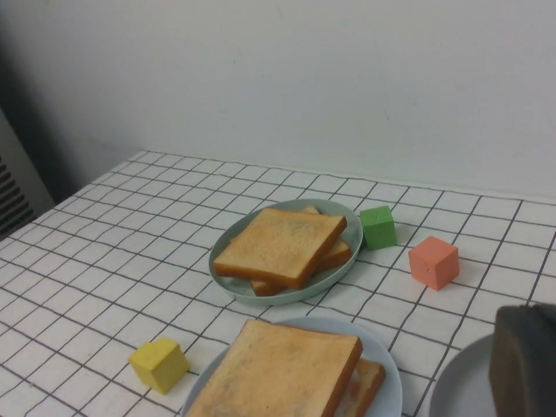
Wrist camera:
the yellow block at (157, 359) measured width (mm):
49
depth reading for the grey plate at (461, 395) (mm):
420
